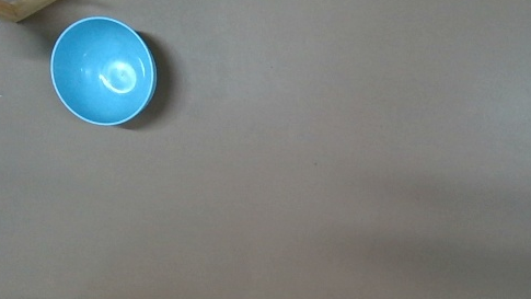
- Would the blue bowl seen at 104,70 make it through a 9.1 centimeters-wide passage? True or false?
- false
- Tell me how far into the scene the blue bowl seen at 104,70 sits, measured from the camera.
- 57.4 centimeters
